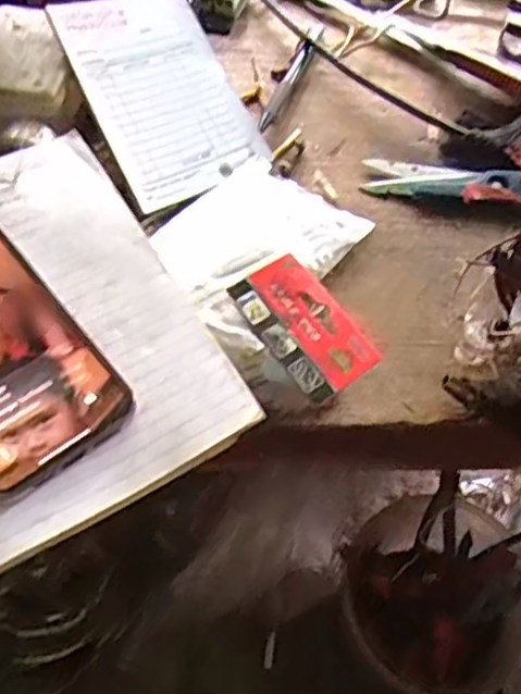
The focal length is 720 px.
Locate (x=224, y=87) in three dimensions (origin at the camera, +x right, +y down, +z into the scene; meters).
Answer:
(-0.025, -0.182, 0.500)

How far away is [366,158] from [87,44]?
19.9 centimetres

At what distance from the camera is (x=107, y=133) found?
46.5 centimetres

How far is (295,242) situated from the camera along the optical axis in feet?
1.44

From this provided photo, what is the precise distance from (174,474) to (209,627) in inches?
15.06

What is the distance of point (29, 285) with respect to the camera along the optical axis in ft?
1.19

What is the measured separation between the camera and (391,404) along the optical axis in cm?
40.1

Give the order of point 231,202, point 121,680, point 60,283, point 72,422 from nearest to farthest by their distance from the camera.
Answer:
point 72,422, point 60,283, point 231,202, point 121,680

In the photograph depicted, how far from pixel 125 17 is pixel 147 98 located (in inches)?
2.27

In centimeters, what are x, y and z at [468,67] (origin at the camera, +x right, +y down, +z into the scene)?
(15.6, -21.0, 52.5)

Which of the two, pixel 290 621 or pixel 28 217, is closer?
pixel 28 217

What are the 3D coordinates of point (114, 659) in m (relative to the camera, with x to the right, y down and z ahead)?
(-0.128, 0.277, 0.656)

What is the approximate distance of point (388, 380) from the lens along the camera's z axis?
0.41 m

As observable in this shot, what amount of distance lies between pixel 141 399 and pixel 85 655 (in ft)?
1.10

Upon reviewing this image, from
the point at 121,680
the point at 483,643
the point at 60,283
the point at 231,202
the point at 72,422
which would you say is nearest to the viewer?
the point at 72,422

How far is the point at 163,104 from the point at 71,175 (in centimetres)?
10.9

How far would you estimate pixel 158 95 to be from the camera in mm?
484

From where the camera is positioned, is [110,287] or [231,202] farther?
[231,202]

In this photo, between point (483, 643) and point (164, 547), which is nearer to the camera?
point (483, 643)

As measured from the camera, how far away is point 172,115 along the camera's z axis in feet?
1.59

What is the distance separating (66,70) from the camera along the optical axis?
18.25 inches

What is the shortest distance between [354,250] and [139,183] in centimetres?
14.5

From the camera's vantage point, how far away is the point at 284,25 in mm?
567
